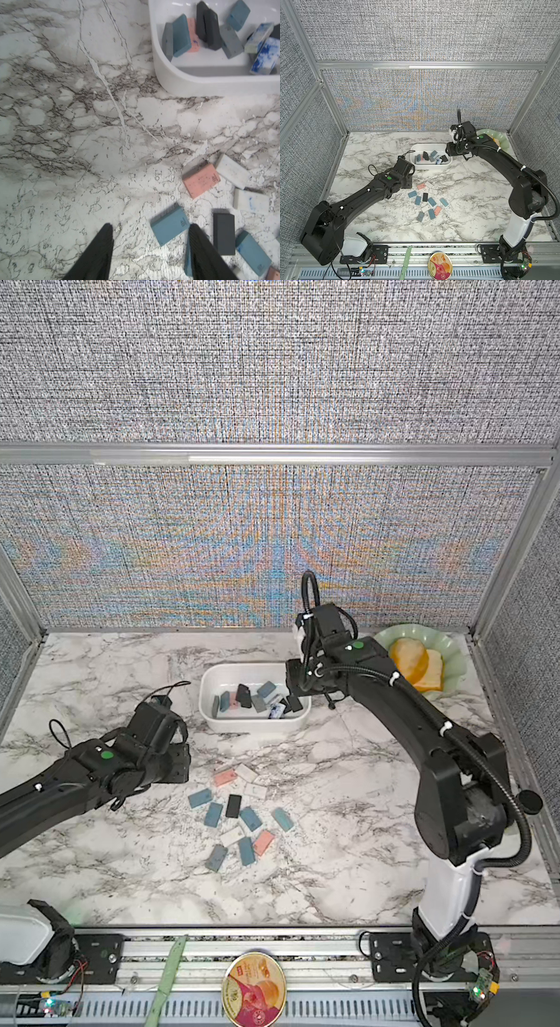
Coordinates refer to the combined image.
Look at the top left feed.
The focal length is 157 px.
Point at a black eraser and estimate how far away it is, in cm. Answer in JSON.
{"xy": [224, 233], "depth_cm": 19.3}
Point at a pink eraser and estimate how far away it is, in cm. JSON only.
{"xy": [201, 180], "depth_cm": 19.7}
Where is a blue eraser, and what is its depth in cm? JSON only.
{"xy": [170, 224], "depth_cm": 18.7}
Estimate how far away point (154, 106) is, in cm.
21.1
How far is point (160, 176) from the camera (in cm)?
20.1
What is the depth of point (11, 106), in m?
0.190
